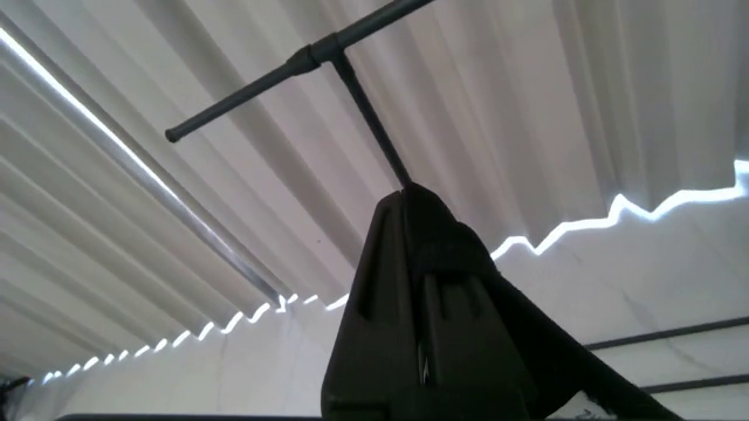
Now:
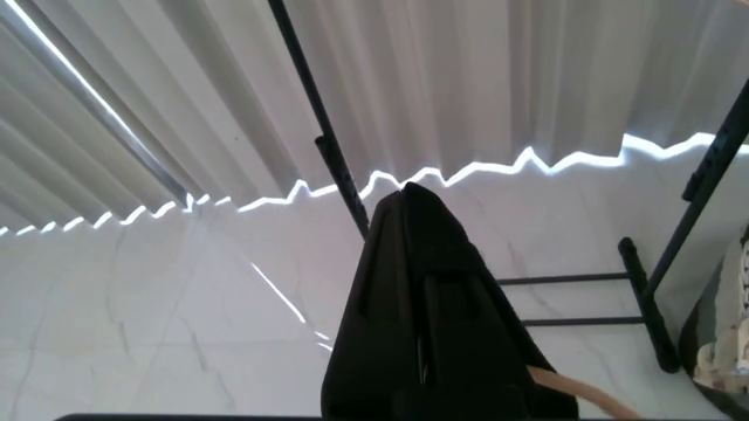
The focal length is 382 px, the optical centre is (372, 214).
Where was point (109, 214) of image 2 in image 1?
[211, 324]
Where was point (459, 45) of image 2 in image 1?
[524, 110]
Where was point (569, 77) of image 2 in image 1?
[648, 117]
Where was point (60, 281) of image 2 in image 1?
[173, 396]
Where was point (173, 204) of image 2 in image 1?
[268, 305]
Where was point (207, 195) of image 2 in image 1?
[296, 295]
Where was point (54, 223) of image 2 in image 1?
[165, 341]
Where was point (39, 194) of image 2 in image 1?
[152, 314]
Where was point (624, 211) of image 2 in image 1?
out of view
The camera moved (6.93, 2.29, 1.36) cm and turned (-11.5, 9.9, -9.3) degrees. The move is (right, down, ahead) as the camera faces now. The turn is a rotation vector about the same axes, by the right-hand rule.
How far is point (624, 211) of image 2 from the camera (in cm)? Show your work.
Match in image 1: out of view, so can't triangulate
Depth ≈ 128.8 cm
